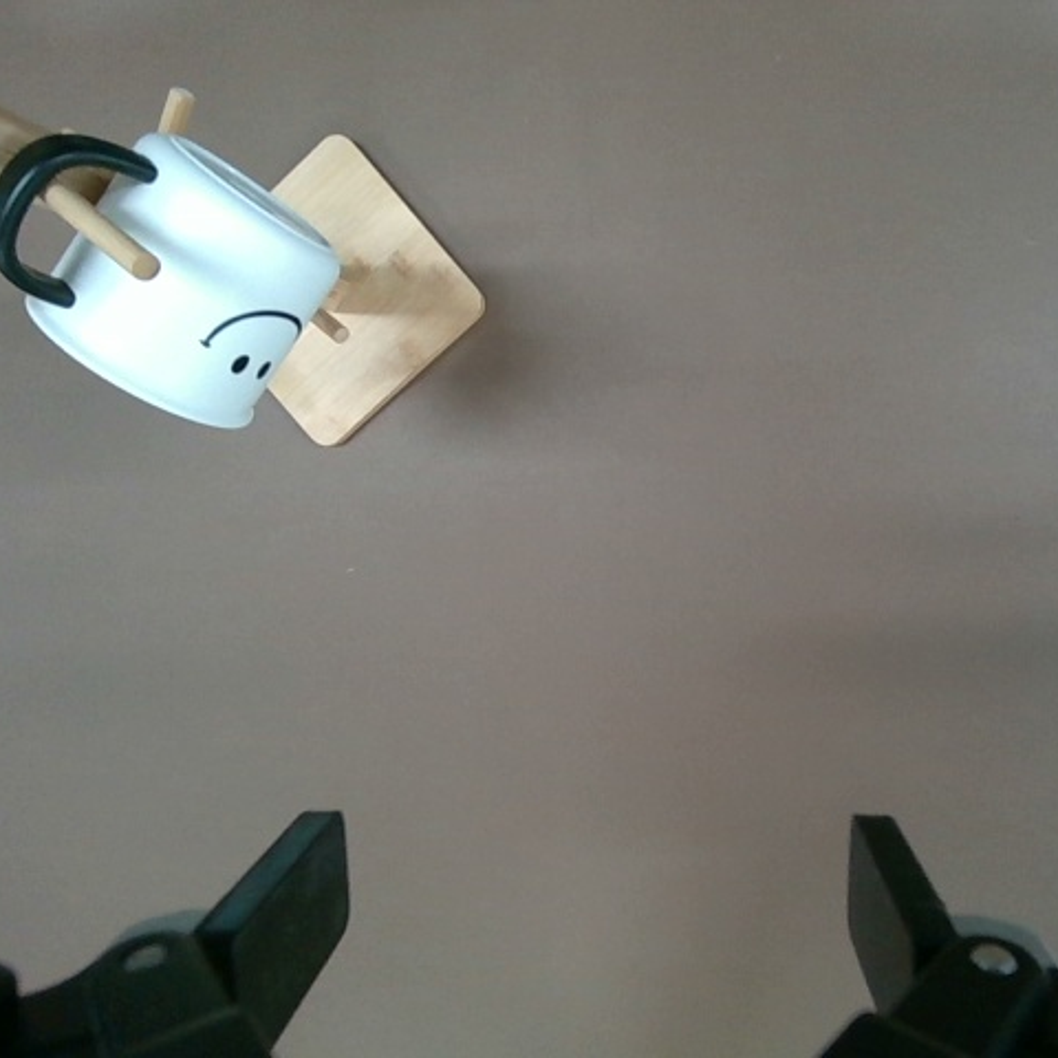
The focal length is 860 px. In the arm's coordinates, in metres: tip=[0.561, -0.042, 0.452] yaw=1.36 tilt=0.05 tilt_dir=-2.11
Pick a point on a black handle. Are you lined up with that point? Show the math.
Black handle: pixel (51, 155)
Spot straight below the gripper: (672, 579)
Error right in the image ≈ -0.203 m
Error up in the image ≈ 0.189 m
Image right, in the arm's axes = (cos(yaw), sin(yaw)) = (cos(1.36), sin(1.36)) = (0.209, 0.978)
Image up, in the arm's axes = (-sin(yaw), cos(yaw)) = (-0.978, 0.209)
Move = error right × image right + error up × image up = -0.203 × (0.209, 0.978) + 0.189 × (-0.978, 0.209) = (-0.227, -0.159) m
Target = tip + move = (0.561, -0.042) + (-0.227, -0.159) = (0.334, -0.201) m
Length of the move = √((-0.227)² + (-0.159)²) = 0.277 m
Lined up (within 0.02 m)? 0.277 ≥ 0.02, so no
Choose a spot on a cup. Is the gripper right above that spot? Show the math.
Cup: pixel (192, 340)
Spot straight below the gripper: (672, 579)
Error right in the image ≈ -0.176 m
Error up in the image ≈ 0.130 m
Image right, in the arm's axes = (cos(yaw), sin(yaw)) = (cos(1.36), sin(1.36)) = (0.209, 0.978)
Image up, in the arm's axes = (-sin(yaw), cos(yaw)) = (-0.978, 0.209)
Move = error right × image right + error up × image up = -0.176 × (0.209, 0.978) + 0.130 × (-0.978, 0.209) = (-0.164, -0.145) m
Target = tip + move = (0.561, -0.042) + (-0.164, -0.145) = (0.397, -0.187) m
Length of the move = √((-0.164)² + (-0.145)²) = 0.219 m
Lined up (within 0.02 m)? 0.219 ≥ 0.02, so no
